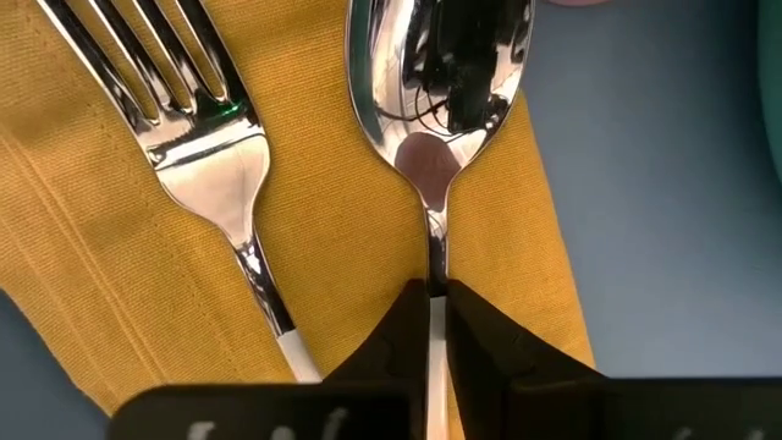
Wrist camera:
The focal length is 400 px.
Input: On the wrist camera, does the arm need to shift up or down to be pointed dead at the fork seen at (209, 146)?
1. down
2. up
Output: 2
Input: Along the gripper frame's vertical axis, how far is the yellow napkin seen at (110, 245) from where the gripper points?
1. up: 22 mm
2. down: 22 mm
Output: 1
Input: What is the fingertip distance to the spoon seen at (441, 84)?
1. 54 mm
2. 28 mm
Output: 1
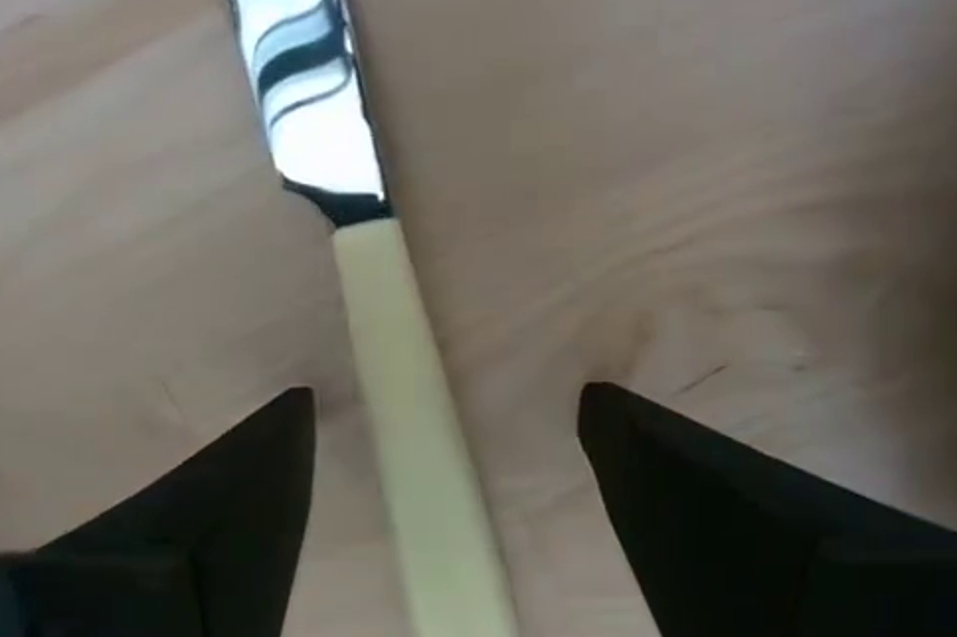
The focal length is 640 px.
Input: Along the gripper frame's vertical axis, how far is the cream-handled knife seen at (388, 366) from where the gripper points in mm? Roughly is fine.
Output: Up: 9 mm.
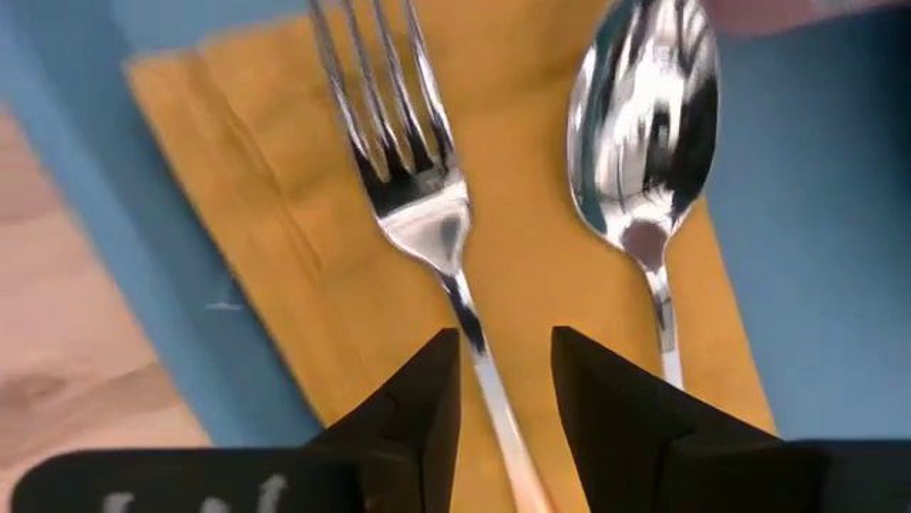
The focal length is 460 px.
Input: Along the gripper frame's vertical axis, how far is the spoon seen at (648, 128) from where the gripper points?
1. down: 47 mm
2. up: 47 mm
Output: 2
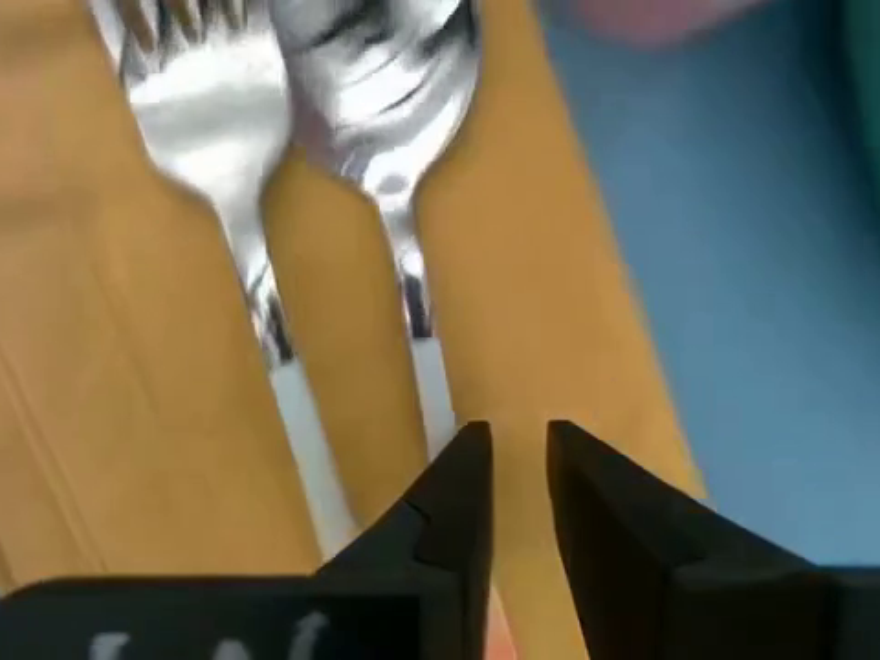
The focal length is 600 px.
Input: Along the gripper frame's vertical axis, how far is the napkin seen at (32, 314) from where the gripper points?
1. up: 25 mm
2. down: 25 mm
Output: 1
